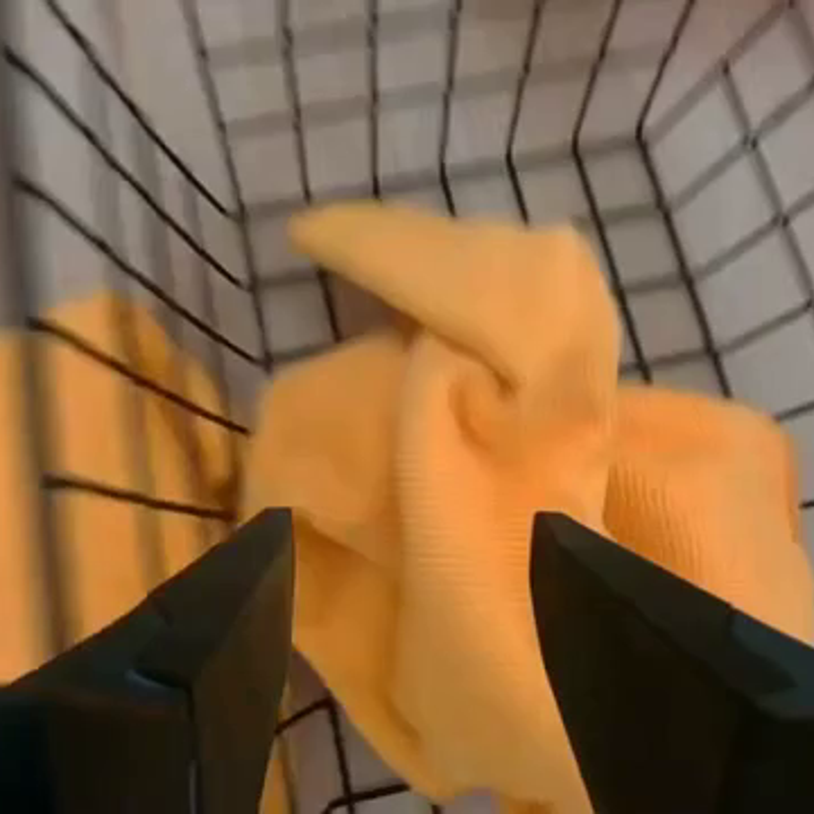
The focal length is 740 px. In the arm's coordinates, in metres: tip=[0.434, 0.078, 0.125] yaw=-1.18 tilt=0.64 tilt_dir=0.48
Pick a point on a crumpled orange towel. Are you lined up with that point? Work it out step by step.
Crumpled orange towel: pixel (482, 385)
Where the gripper would land, going straight down: (415, 563)
Error right in the picture ≈ 0.017 m
Error up in the picture ≈ 0.041 m
Picture right, in the arm's axes = (cos(yaw), sin(yaw)) = (cos(-1.18), sin(-1.18)) = (0.381, -0.925)
Picture up, in the arm's axes = (-sin(yaw), cos(yaw)) = (0.925, 0.381)
Move = error right * picture right + error up * picture up = 0.017 * (0.381, -0.925) + 0.041 * (0.925, 0.381) = (0.044, 0.000) m
New position = tip + move = (0.434, 0.078) + (0.044, 0.000) = (0.478, 0.078) m
Distance to move = sqrt(0.044^2 + 0.000^2) = 0.044 m
Lined up (within 0.02 m)? 0.044 >= 0.02, so no
